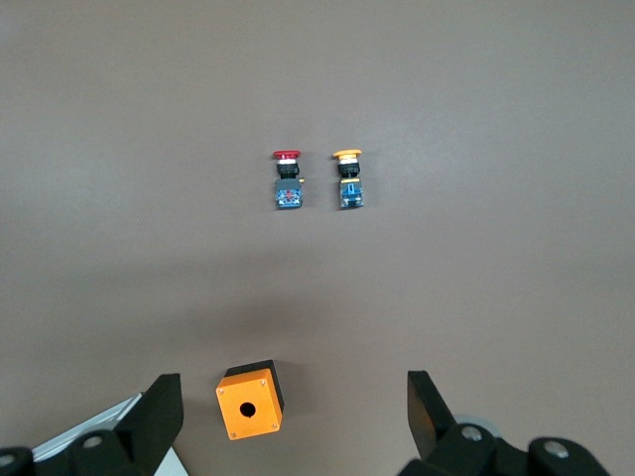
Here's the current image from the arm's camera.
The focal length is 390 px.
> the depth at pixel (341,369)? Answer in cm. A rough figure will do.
57 cm
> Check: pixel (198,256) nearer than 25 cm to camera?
no
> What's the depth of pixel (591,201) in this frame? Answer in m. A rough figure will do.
0.54 m
